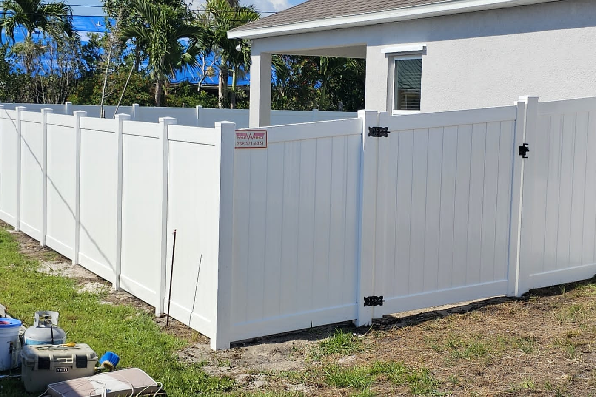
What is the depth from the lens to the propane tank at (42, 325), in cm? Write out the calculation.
Opposite edges: (23, 334), (66, 334)
Actual size across the view ≈ 29.6 cm
Apparent size = 66 − 23 = 43 px
Focal length ≈ 810 px
Depth = focal length × actual size ÷ apparent size = 810 × 29.6 ÷ 43 = 557.6 cm
